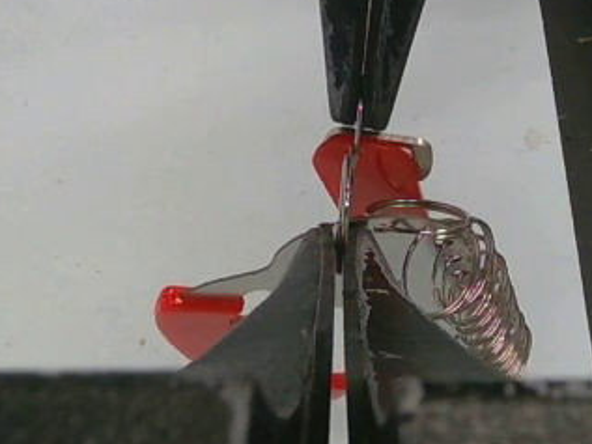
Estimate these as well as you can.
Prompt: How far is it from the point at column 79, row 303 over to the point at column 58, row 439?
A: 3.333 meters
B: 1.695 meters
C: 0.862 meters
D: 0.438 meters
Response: D: 0.438 meters

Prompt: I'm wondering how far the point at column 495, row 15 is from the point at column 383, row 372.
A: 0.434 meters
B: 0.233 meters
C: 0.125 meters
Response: A: 0.434 meters

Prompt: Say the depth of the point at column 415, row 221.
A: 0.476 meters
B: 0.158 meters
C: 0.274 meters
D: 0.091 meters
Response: B: 0.158 meters

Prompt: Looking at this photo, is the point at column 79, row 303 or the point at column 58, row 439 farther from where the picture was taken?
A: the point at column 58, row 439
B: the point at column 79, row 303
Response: B: the point at column 79, row 303

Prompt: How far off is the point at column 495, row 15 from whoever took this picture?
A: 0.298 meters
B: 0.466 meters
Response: B: 0.466 meters

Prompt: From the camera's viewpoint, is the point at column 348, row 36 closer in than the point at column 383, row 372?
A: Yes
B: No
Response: B: No

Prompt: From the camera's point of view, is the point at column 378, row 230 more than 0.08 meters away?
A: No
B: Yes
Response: B: Yes

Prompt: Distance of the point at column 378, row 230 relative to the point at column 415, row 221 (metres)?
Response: 0.011 meters

